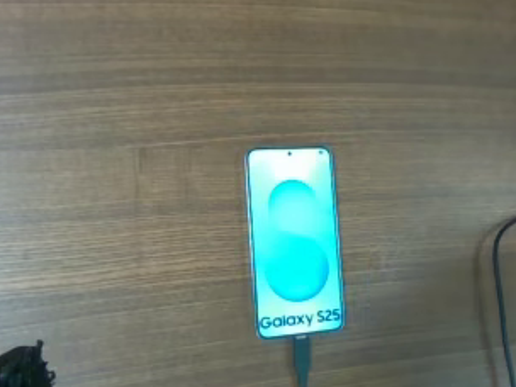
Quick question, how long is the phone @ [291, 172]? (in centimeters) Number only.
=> 14.4
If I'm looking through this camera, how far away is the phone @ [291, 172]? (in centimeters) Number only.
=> 43.6
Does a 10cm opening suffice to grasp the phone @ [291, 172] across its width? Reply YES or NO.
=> YES
